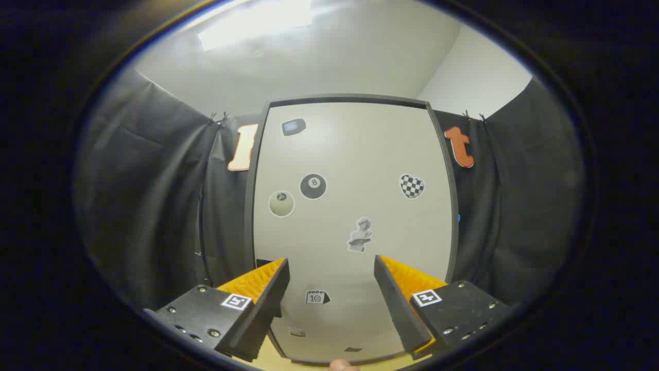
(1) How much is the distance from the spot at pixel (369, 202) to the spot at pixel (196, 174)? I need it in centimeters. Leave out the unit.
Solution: 90.7
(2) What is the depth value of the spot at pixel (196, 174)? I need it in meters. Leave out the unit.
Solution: 0.681
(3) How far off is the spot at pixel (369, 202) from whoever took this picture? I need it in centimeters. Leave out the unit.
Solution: 25.8
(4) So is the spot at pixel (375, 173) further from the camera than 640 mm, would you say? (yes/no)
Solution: No
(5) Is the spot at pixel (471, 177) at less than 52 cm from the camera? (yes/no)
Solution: No
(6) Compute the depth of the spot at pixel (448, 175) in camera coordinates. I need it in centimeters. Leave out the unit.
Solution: 25.9
